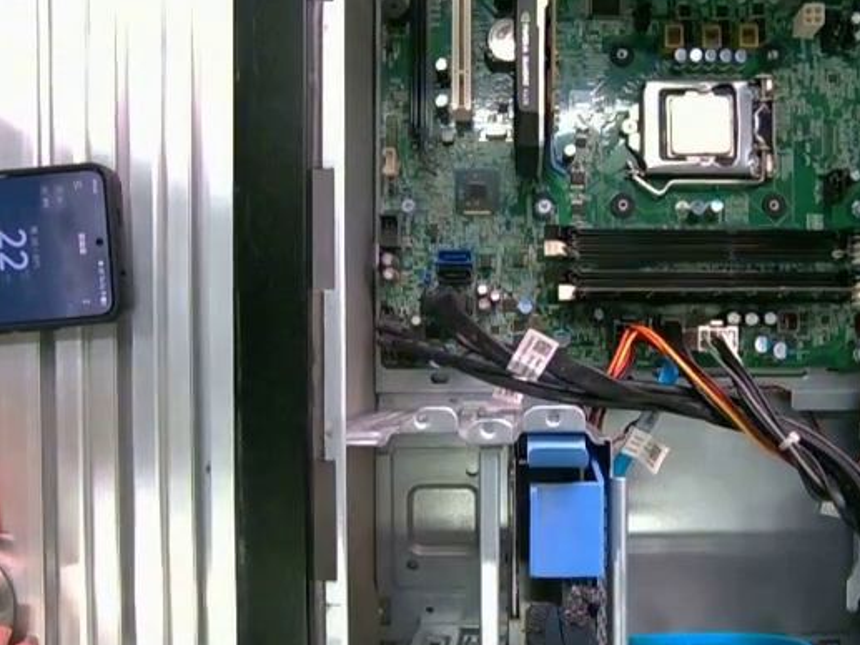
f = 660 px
If I put my fingers on the right side of the phone, from the camera's view, are they between the phone and the CPU socket?
yes
If a laser pointer's dot moved from the phone to the CPU socket on a screen displaying this picture, would it travel left or right?
right
